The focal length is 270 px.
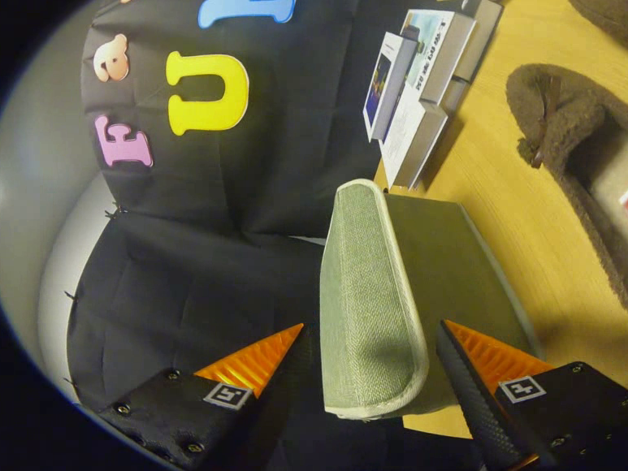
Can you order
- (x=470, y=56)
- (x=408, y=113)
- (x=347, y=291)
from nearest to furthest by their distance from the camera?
1. (x=347, y=291)
2. (x=470, y=56)
3. (x=408, y=113)

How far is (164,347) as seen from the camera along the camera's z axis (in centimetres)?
75.8

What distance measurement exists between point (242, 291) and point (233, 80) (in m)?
0.810

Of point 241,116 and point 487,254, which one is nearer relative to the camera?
point 487,254

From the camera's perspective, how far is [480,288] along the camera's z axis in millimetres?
219

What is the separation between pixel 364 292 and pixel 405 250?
85 millimetres

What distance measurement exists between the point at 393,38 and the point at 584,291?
1.740ft

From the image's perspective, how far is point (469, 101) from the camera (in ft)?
0.915

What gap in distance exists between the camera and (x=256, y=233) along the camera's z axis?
1.128 m

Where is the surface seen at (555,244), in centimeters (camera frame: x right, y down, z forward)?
(20.8, 1.2, 16.3)

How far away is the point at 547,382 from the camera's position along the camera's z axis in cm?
4.9

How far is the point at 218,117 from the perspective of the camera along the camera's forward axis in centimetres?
76.4

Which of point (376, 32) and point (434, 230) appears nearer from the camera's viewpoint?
point (434, 230)

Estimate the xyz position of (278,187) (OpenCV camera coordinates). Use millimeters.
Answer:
(-140, -202, 990)

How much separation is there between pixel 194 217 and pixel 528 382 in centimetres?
128.5

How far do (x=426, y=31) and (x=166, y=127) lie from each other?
901mm

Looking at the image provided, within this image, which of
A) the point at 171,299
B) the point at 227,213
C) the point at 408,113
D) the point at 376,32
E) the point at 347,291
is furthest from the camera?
the point at 227,213

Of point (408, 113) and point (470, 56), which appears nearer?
point (470, 56)

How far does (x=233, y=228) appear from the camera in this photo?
1.137 m

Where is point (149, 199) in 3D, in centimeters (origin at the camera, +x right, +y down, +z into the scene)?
(-82.7, -18.3, 112.2)

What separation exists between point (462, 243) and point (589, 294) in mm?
161

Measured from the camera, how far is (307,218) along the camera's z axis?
1.110 metres

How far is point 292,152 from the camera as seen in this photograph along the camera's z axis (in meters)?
0.853
